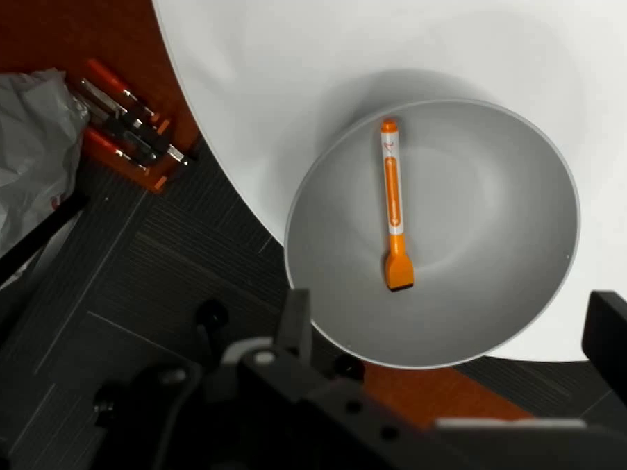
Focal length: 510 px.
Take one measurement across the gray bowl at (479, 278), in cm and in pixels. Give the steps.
Actual size ≈ 17.7 cm
Edge pixels: (284, 247), (579, 221)
Size in pixels = √((579 − 284)² + (247 − 221)²) = 296 px
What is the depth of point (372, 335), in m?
0.336
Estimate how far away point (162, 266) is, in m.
1.170
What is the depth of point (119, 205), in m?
1.094
